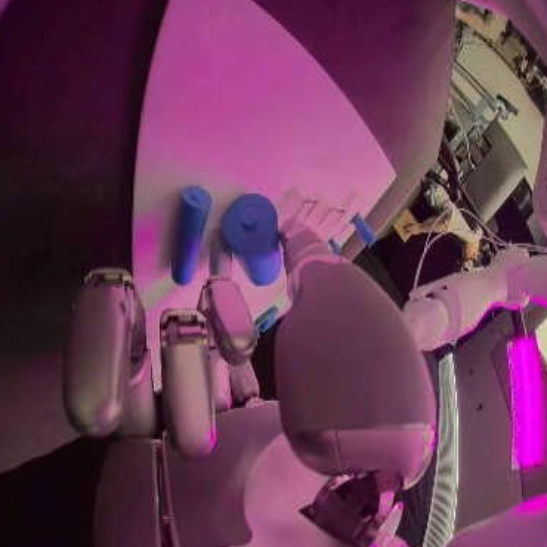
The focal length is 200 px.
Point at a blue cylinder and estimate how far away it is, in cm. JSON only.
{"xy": [195, 201], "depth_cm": 8.1}
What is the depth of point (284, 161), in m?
0.12
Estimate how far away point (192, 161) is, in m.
0.08
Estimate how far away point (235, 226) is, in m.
0.12
